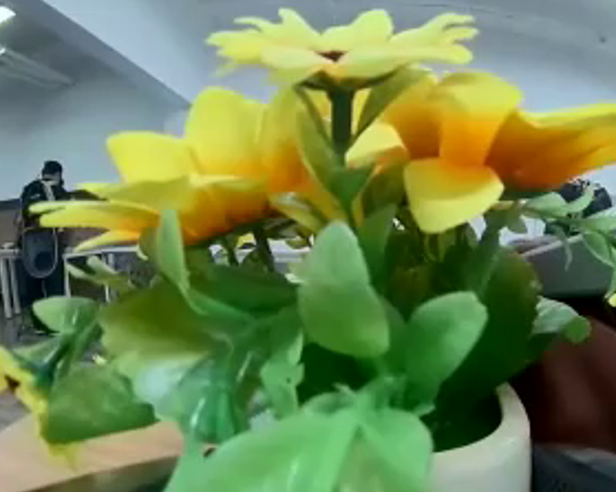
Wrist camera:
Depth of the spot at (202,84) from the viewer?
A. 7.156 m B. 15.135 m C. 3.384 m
C
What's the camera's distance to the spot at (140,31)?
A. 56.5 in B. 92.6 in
B
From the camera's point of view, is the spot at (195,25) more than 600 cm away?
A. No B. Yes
A
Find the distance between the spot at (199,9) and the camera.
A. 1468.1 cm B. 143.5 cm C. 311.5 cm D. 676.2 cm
C
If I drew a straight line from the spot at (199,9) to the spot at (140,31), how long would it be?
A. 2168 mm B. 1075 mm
B
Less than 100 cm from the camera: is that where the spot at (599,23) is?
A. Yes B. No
B
